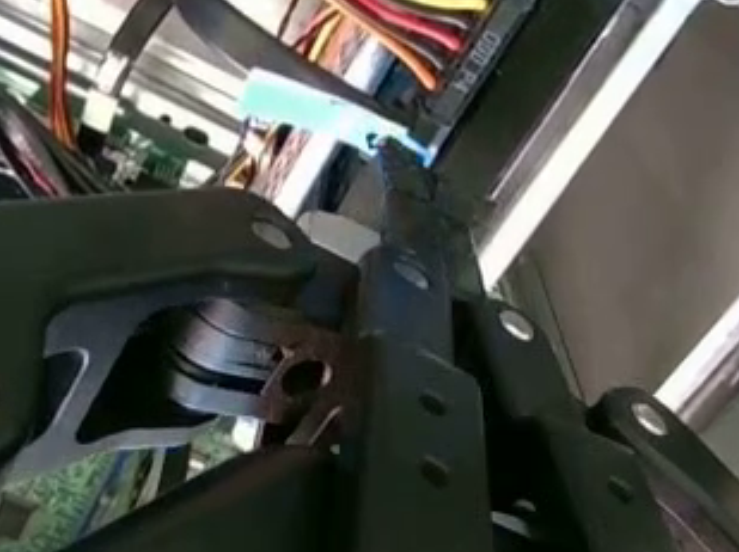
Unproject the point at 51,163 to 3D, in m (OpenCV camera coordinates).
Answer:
(-0.086, -0.030, 0.254)

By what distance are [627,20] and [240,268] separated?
0.090 m

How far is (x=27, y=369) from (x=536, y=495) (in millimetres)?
51

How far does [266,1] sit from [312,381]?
21.5cm

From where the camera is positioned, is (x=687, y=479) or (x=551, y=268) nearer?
(x=687, y=479)

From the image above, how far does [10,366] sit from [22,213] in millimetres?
24

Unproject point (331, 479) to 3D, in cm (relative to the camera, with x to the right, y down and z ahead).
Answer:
(-0.4, 1.9, 8.7)

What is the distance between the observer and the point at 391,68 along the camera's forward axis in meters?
0.171

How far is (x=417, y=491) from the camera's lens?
0.081 meters

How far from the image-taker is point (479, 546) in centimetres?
7.8

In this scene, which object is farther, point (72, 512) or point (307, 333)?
point (72, 512)

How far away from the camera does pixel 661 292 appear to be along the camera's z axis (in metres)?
0.238

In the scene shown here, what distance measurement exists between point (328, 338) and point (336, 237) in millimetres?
21

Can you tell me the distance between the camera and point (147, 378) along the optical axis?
113 millimetres

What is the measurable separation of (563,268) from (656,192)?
4.6cm

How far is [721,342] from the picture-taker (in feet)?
0.568

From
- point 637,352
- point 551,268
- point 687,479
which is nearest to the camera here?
point 687,479

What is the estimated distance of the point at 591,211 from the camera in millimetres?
296

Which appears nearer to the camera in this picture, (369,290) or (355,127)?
(369,290)

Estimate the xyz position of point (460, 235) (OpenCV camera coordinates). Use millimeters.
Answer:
(13, -6, 142)

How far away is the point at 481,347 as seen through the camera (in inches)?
4.60

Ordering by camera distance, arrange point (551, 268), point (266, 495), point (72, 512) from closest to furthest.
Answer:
1. point (266, 495)
2. point (551, 268)
3. point (72, 512)

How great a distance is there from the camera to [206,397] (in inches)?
4.54
